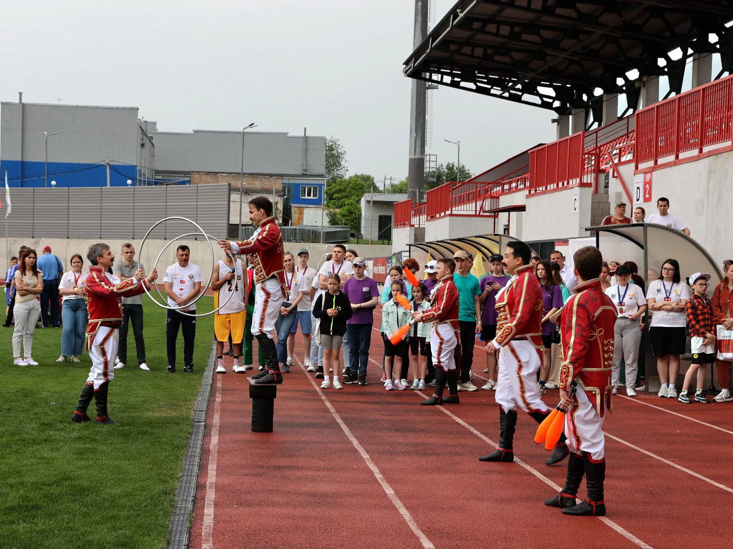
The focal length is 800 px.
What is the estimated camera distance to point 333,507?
643 centimetres

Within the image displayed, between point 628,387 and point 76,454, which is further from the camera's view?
point 628,387

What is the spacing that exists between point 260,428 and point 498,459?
280 centimetres

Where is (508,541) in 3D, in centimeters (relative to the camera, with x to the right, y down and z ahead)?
(102, 192, 574)

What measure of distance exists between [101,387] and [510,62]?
28.7m

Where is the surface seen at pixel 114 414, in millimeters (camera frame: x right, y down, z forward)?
(-2996, 1675, 9483)

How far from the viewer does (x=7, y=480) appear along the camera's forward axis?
21.3ft

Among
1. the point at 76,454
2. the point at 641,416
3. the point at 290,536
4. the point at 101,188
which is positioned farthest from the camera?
the point at 101,188

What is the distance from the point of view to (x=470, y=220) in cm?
3285

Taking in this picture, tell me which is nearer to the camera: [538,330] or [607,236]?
[538,330]

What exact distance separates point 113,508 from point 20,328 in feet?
29.1

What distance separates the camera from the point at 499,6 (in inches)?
1047

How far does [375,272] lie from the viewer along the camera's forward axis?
39786mm

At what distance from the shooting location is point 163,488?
6.52 meters

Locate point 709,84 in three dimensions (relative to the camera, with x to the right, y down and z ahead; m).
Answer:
(6.78, -3.75, 15.81)

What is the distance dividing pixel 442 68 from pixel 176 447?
30.0 meters

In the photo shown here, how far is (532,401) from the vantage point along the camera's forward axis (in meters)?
7.83

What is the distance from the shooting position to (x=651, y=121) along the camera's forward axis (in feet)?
59.4

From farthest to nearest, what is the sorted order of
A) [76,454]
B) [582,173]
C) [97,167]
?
[97,167] → [582,173] → [76,454]

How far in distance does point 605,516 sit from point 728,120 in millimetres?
10747

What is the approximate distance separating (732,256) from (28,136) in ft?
242

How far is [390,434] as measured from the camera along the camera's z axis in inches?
367

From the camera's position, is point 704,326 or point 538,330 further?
point 704,326
